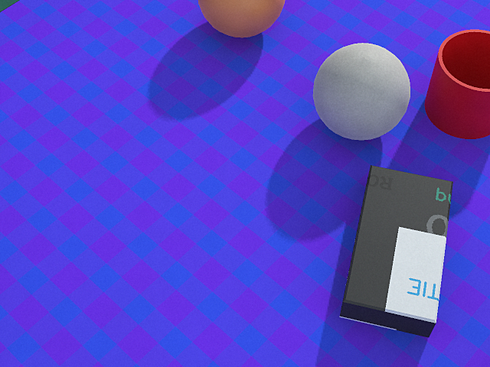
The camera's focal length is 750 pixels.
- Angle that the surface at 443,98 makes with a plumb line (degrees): 0
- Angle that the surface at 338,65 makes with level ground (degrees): 36
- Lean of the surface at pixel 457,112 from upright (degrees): 0
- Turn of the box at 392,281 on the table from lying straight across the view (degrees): 76
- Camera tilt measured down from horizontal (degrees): 55
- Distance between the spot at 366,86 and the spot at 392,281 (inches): 3
